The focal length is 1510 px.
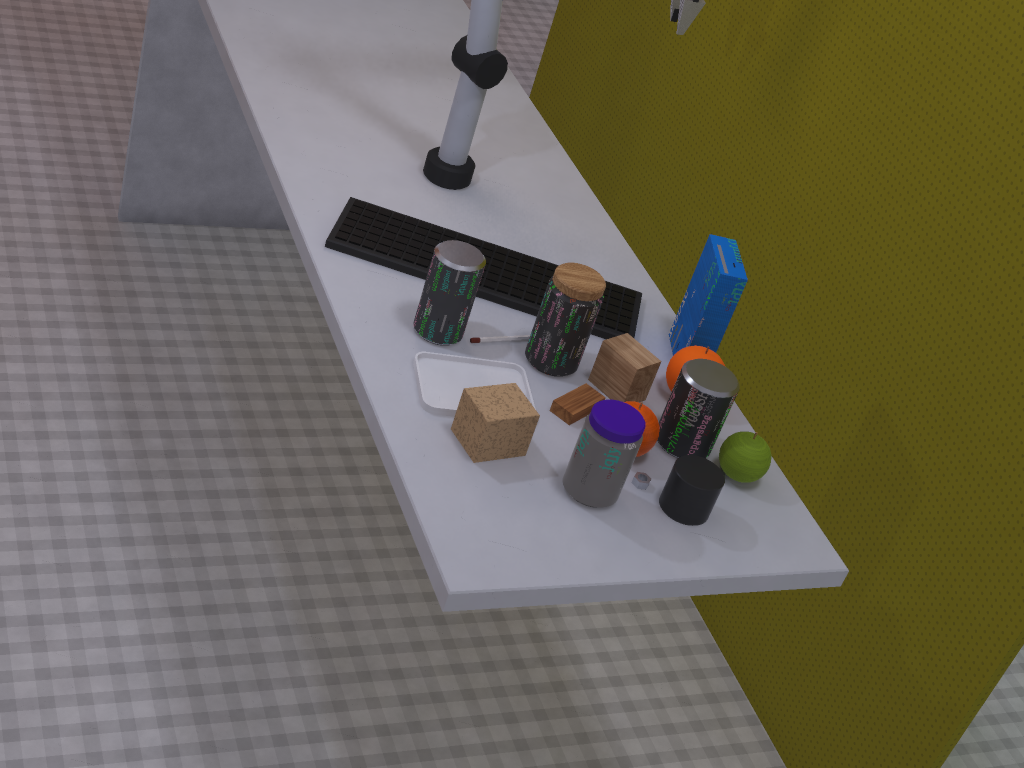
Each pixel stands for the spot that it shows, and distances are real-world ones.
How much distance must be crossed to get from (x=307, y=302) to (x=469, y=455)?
146.1 cm

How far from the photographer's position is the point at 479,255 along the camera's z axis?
1884 millimetres

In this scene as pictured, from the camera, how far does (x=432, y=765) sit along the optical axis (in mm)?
2273

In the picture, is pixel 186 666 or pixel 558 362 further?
pixel 186 666

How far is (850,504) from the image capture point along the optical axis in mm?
2320

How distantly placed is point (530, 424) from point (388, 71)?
38.33 inches

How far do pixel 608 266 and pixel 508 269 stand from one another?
18.7 centimetres

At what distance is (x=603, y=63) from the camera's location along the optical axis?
3.048 m

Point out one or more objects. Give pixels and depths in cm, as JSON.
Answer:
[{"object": "jar", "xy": [565, 319], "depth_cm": 188.0}, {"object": "nut", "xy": [641, 480], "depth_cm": 179.6}]

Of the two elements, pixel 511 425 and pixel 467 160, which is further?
pixel 467 160

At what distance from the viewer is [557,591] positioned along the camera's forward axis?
5.344 ft

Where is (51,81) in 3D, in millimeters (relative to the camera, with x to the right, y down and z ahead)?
(-1090, -716, 3584)

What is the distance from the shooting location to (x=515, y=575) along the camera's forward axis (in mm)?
1620

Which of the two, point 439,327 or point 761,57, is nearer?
point 439,327

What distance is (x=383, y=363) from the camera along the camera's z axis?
185.9 cm

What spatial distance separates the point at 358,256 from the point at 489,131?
503 mm

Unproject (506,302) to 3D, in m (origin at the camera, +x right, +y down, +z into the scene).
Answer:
(-0.007, -0.109, 2.032)

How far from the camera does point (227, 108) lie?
10.201 feet
